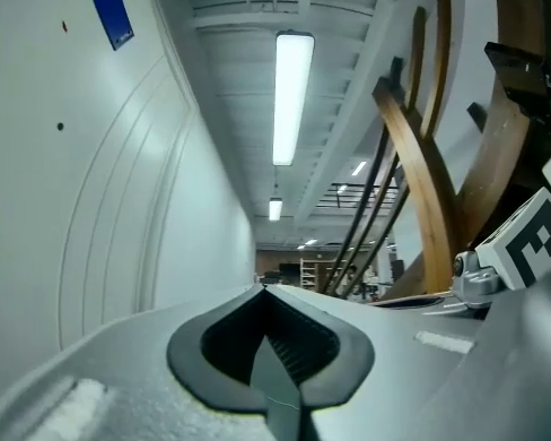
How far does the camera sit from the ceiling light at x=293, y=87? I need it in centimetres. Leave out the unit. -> 81.4
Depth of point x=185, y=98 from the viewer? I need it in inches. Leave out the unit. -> 27.0
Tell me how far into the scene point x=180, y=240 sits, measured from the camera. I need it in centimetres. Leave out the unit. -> 79.9
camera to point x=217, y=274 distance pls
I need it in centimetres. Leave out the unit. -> 147.0
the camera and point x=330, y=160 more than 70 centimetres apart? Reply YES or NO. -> YES
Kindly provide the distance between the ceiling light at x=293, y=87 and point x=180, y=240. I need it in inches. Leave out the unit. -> 41.8
